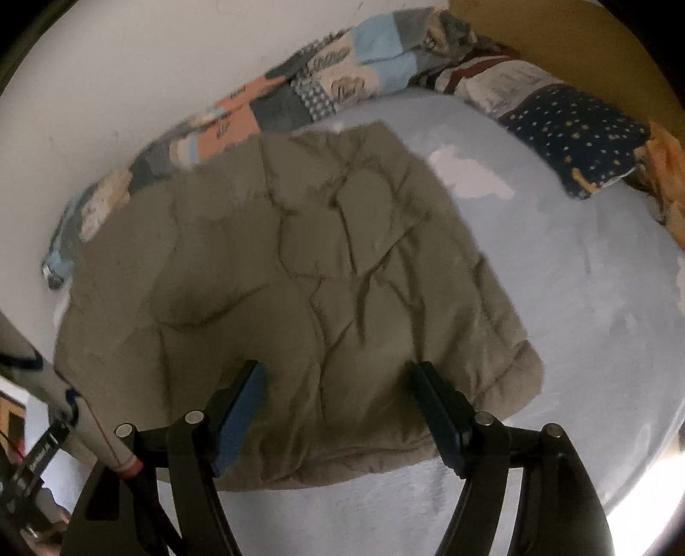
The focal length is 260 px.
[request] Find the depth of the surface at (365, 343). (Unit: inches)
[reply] 5.2in
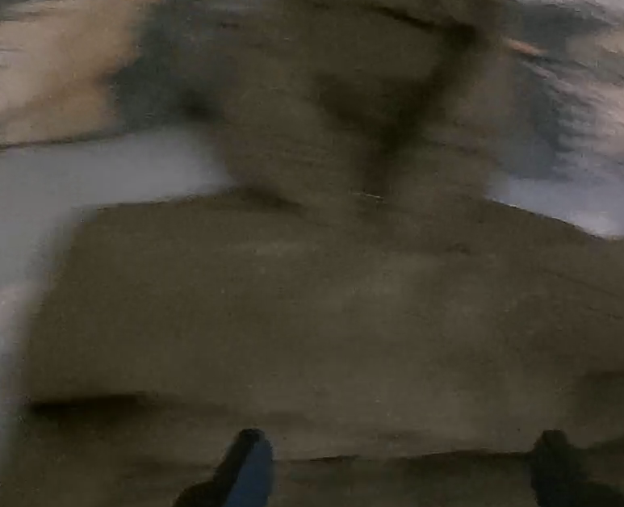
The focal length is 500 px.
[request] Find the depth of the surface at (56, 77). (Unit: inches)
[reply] 20.9in
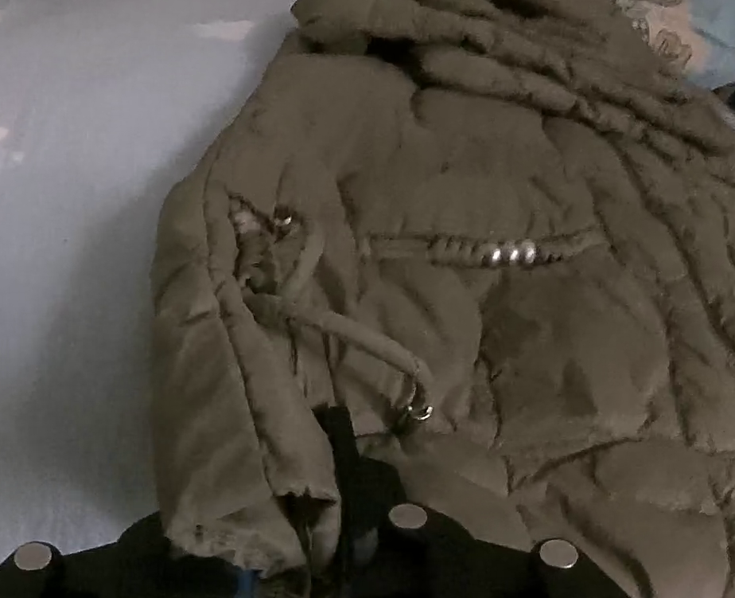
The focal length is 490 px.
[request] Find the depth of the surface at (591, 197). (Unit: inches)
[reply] 10.0in
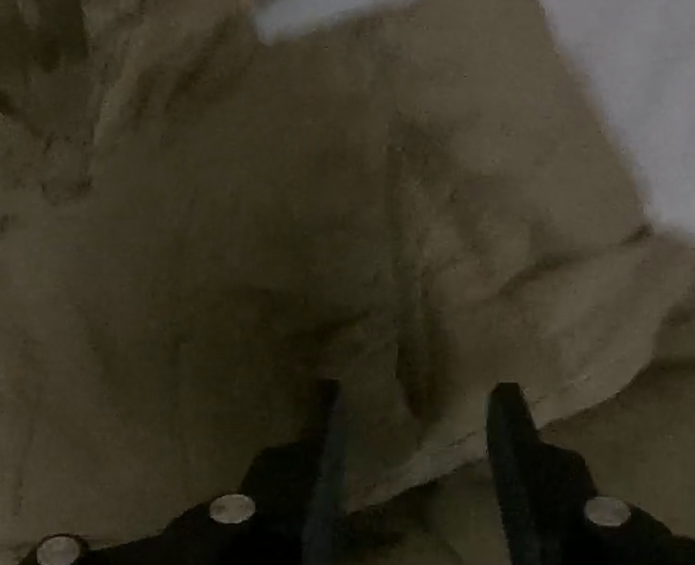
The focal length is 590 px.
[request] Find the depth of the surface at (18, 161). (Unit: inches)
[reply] 13.7in
